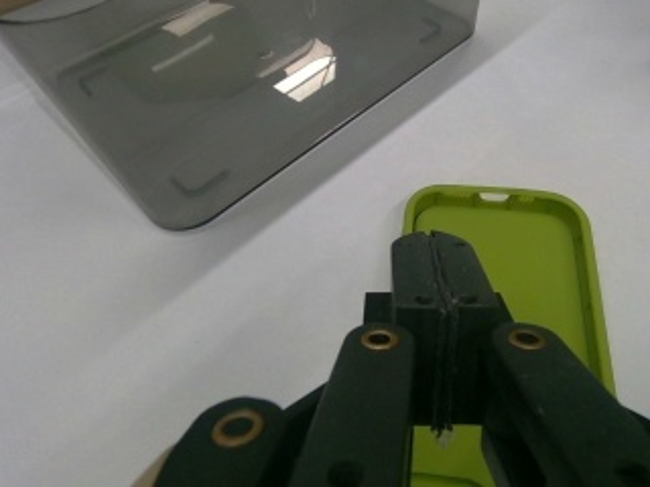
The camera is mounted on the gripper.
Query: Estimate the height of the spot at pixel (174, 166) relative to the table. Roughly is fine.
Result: Its height is 4 cm.
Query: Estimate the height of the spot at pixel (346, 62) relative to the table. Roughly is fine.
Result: Its height is 4 cm.
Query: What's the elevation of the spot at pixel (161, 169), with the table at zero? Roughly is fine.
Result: Its height is 4 cm.
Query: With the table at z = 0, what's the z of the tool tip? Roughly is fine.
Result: I'd estimate 6 cm.
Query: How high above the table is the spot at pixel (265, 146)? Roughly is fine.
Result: It's 2 cm up.
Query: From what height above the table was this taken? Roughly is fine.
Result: The camera is at 16 cm.
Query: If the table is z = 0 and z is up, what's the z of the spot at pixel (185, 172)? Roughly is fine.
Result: Its height is 3 cm.
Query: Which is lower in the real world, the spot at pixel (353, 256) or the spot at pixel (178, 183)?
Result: It's the spot at pixel (353, 256).
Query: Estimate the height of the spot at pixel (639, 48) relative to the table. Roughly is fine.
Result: Its height is 0 cm.
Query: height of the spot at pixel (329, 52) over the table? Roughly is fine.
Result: It's 5 cm up.
